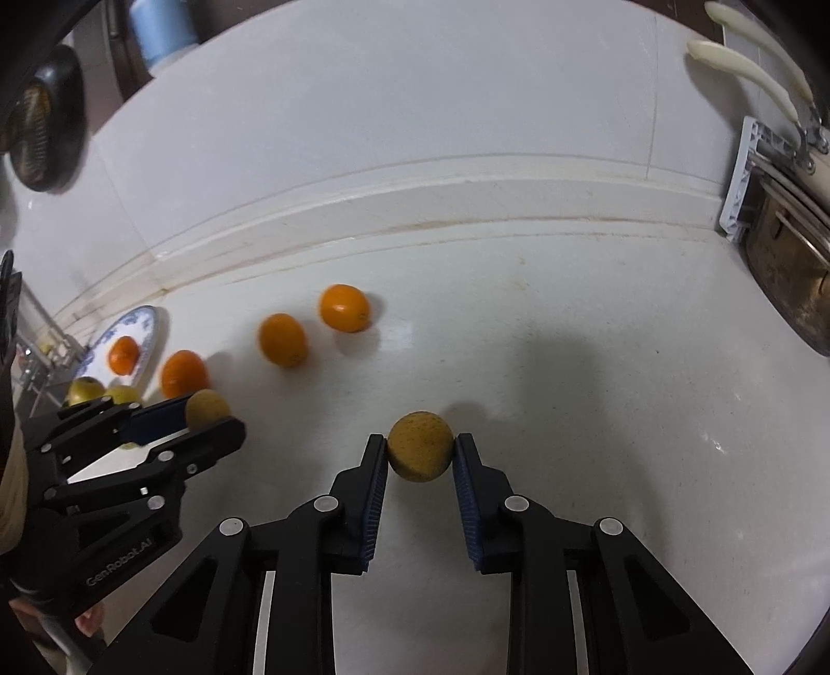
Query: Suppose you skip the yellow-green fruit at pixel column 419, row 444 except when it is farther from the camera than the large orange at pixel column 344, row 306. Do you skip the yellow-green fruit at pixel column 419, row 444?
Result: Yes
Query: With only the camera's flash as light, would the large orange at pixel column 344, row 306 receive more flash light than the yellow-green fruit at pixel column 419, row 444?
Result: No
